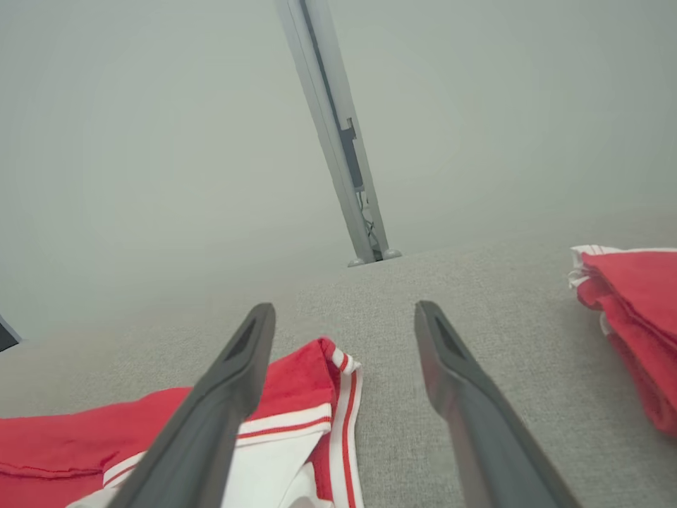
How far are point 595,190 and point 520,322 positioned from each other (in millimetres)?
519

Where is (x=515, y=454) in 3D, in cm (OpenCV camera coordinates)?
(3.2, 3.6, 5.9)

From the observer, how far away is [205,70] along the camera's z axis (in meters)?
0.62

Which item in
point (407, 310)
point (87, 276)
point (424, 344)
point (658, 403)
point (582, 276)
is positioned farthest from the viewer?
point (87, 276)

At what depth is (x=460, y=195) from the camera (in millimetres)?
659

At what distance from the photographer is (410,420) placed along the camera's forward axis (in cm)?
20.2

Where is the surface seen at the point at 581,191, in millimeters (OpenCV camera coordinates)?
(435, -112, 622)

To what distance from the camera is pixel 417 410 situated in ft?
0.68

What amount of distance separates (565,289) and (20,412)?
538 mm

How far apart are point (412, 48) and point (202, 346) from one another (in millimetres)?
542

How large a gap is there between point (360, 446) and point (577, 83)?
2.093 feet

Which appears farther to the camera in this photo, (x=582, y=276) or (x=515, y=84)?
(x=515, y=84)

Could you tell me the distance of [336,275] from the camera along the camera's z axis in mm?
412

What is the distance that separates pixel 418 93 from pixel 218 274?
55.0 centimetres

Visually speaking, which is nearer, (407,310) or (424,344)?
(424,344)

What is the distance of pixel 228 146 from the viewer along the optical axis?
671mm

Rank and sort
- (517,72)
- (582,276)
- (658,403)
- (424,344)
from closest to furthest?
(424,344) < (658,403) < (582,276) < (517,72)

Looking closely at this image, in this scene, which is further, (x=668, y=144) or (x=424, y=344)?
(x=668, y=144)

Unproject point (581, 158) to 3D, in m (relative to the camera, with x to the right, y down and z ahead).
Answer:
(0.417, -0.165, 0.599)

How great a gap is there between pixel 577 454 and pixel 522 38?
1.958ft

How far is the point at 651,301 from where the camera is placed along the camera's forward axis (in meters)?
0.17

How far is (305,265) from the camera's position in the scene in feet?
2.49

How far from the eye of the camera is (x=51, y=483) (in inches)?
9.03
